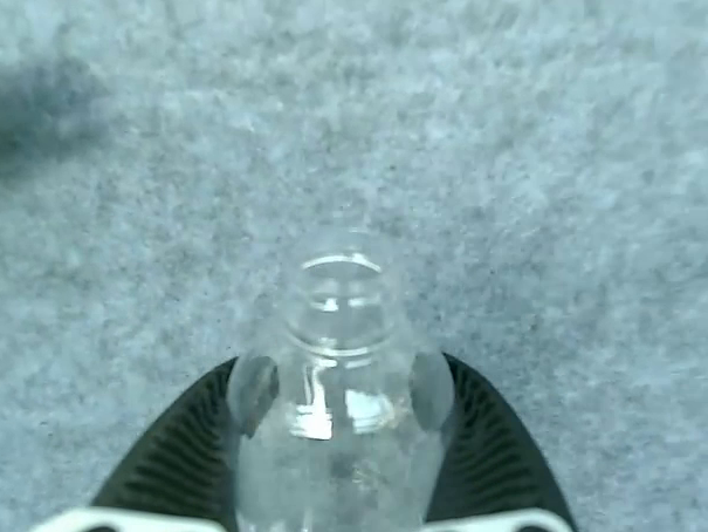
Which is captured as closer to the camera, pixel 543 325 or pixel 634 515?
pixel 543 325

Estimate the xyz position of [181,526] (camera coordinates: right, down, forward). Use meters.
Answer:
(-0.024, 0.036, 0.074)

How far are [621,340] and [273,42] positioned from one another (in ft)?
0.366

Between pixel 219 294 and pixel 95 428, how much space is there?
0.199 ft

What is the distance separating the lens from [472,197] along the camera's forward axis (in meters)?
0.121

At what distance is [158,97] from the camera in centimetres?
11.5

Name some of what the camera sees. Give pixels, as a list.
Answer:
- open bottle (339, 321)

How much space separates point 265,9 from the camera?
0.106 metres

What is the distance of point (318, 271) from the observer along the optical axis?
125 millimetres

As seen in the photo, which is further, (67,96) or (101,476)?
(101,476)

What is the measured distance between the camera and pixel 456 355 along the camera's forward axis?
5.52 inches

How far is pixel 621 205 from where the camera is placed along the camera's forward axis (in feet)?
0.396

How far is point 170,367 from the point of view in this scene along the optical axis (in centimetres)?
14.6

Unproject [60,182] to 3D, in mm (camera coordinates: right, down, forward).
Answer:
(-68, -19, 125)

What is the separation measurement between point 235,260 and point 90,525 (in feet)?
0.230

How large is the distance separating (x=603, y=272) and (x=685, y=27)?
55mm

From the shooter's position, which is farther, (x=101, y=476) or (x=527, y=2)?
(x=101, y=476)

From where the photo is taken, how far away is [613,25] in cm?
10.4
